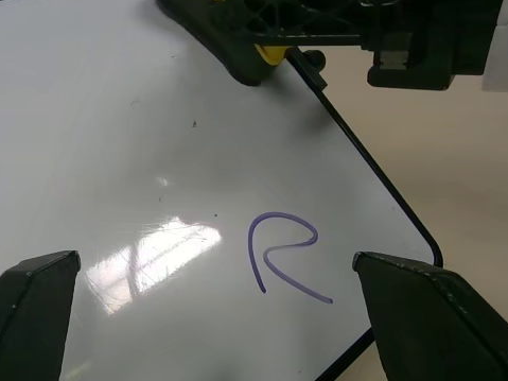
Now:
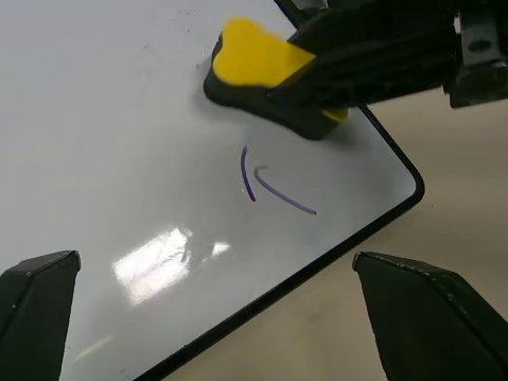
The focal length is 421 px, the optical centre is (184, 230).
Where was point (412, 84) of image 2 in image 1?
moved
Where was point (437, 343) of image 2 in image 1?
on the gripper
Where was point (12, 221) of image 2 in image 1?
out of view
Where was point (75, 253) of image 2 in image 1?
on the gripper
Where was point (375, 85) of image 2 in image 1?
moved
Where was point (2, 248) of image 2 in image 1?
out of view
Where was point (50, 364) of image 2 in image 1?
on the gripper
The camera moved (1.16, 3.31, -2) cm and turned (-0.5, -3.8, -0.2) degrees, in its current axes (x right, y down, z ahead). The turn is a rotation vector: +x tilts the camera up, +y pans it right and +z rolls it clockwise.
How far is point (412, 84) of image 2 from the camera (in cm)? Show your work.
Match in image 1: it moved, so can't triangulate
Depth by eye ≈ 15.4 cm
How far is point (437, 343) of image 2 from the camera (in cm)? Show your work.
Match in image 1: it moves with the camera, so can't triangulate
Depth by eye ≈ 7.3 cm
